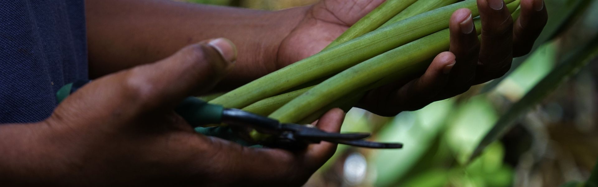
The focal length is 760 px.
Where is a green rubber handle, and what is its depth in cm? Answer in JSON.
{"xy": [184, 108], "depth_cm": 42.7}
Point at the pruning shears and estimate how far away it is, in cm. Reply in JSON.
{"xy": [254, 121], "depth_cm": 41.0}
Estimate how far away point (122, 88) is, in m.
0.379
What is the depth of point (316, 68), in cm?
50.6
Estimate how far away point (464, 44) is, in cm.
51.9
